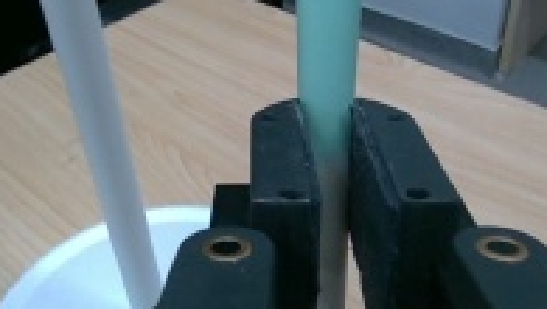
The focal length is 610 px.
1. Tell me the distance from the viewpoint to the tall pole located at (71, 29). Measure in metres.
Its depth is about 0.217 metres.
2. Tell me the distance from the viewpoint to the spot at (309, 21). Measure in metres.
Its depth is about 0.091 metres.
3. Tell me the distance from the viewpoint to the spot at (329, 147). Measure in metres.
Its depth is about 0.105 metres.
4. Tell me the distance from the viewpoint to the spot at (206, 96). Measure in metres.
Its depth is about 0.554 metres.
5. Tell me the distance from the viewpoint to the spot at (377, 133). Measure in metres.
Its depth is about 0.092 metres.
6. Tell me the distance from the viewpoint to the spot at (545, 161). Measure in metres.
Its depth is about 0.464 metres.
